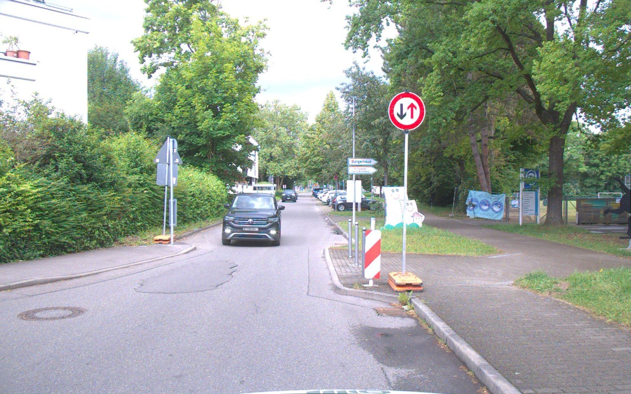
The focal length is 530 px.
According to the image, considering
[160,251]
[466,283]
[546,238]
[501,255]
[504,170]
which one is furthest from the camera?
[504,170]

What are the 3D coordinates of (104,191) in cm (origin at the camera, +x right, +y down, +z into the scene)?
(-565, -6, 1384)

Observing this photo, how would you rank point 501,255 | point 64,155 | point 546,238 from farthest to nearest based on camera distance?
1. point 546,238
2. point 501,255
3. point 64,155

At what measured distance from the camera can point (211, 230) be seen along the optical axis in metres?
22.1

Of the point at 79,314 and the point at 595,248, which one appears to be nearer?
the point at 79,314

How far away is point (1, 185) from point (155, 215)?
23.0ft

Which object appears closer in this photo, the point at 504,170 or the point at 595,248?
the point at 595,248

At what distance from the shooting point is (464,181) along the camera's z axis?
41.6m

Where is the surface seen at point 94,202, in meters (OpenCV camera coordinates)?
(-5.67, 0.21, 13.28)

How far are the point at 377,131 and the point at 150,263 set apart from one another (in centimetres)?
1576

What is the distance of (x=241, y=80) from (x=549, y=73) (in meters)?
20.7

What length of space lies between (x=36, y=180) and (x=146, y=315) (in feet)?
21.3

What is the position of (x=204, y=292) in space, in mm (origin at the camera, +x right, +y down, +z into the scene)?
(-1862, 1497, 8475)

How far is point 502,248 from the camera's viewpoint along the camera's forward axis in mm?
17263

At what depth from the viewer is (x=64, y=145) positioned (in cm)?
1259

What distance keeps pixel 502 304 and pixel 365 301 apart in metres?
2.00

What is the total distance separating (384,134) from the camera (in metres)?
25.8

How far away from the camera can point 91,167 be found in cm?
1328

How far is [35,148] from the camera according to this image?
12.4m

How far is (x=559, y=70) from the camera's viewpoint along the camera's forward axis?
50.9 ft

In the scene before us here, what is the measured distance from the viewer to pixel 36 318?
6453 mm

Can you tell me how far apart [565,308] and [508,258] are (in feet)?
25.8

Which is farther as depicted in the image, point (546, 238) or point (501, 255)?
point (546, 238)
